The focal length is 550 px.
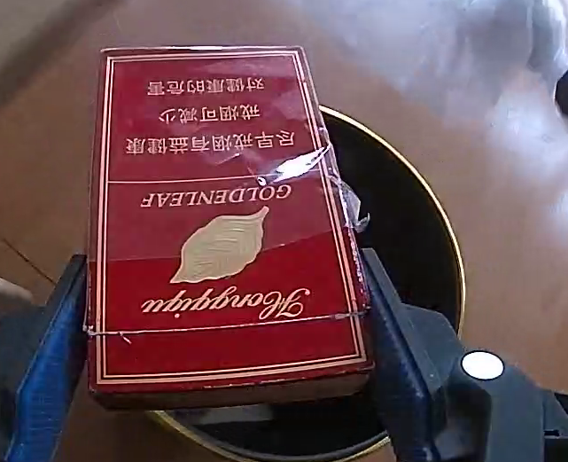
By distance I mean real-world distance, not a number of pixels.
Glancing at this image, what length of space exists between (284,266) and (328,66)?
72.3 centimetres

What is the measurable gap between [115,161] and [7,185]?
1.712 feet

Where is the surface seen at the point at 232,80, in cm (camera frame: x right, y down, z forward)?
(-1.3, -3.7, 13.1)

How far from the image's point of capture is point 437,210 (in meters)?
0.390

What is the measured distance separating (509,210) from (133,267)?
781mm

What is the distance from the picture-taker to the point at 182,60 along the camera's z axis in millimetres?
132

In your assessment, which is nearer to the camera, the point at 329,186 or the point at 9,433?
the point at 9,433

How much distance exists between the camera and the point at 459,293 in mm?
368

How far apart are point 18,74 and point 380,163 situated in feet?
1.058

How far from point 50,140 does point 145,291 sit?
0.566 metres

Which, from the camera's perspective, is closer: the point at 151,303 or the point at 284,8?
the point at 151,303

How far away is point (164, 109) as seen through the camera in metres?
0.124

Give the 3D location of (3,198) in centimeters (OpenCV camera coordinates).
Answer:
(-31.1, -2.8, 55.2)

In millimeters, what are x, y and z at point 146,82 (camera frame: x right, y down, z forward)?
(-34, -36, 127)

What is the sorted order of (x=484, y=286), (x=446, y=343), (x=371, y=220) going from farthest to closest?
(x=484, y=286) → (x=371, y=220) → (x=446, y=343)

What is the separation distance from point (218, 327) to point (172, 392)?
15 mm

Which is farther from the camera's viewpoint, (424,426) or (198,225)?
(198,225)

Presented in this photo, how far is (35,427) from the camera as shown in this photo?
0.246 ft

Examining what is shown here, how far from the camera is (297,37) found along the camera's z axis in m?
0.790

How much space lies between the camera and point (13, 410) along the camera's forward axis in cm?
7.1

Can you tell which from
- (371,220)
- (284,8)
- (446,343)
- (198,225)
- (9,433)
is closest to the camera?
(9,433)

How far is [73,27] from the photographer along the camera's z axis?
13.4cm

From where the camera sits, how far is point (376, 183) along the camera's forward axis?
1.392 ft
